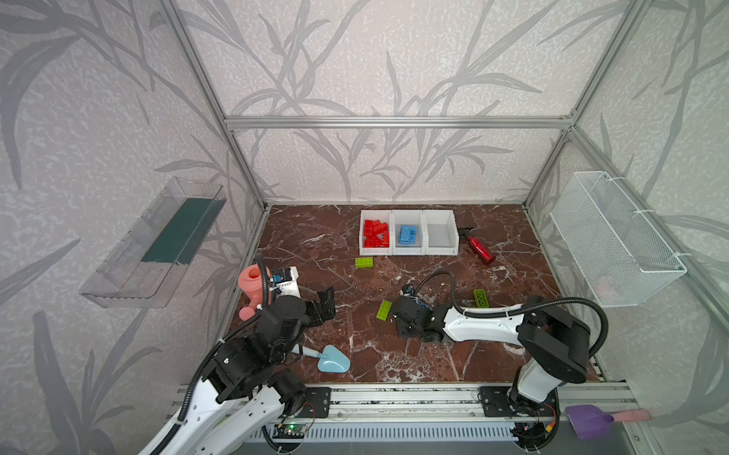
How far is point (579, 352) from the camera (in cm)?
45.3
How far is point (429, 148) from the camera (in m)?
1.071
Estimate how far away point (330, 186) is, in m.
1.205
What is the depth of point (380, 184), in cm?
119.8
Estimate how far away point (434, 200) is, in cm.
127.6
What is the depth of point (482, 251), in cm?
103.8
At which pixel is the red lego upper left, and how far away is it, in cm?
(377, 236), 109.3 cm
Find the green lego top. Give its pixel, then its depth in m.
(360, 263), 1.018 m
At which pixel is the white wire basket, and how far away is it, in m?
(609, 255), 0.809 m
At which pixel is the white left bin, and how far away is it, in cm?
(381, 215), 110.6 cm
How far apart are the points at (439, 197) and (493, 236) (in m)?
0.293
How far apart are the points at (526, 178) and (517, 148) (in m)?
0.174
